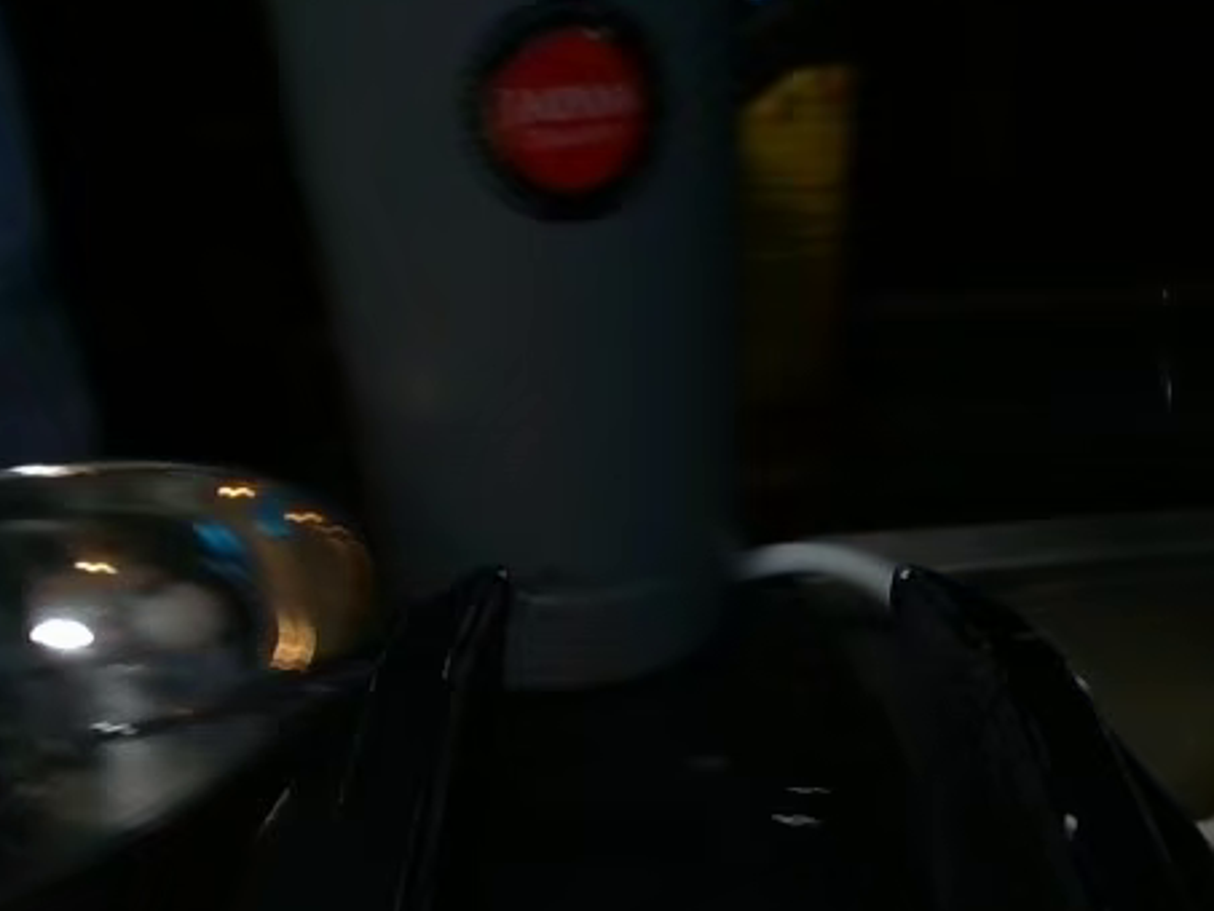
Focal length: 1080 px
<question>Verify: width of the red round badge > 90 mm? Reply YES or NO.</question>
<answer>NO</answer>
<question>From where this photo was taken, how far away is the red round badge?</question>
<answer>243 mm</answer>
